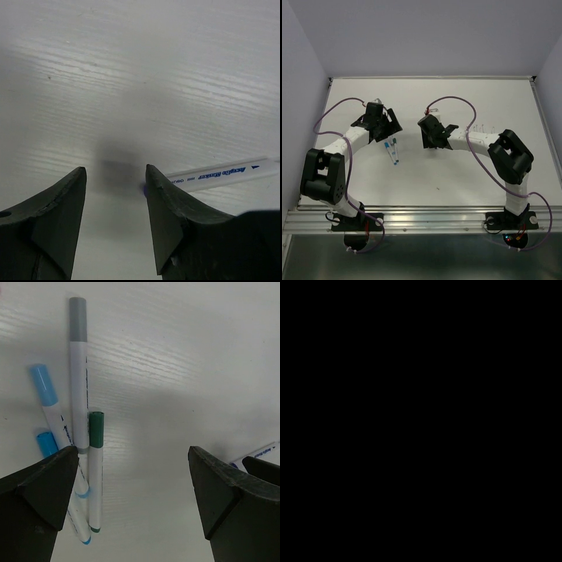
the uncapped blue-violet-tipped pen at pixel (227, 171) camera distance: 6.8 inches
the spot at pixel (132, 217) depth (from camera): 7.1 inches
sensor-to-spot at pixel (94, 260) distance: 7.3 inches
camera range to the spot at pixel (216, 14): 6.1 inches
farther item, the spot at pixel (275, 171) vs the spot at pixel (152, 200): the spot at pixel (275, 171)
